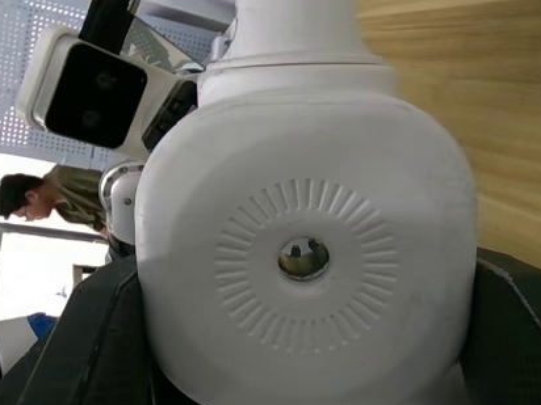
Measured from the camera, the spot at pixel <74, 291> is 3.2 in away.
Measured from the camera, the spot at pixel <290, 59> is 3.4 in away.
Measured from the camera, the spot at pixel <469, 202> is 3.3 in away.
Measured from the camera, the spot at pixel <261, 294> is 3.3 in away.
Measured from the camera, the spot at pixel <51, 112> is 8.7 in away.
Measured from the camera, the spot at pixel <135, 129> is 9.4 in away.
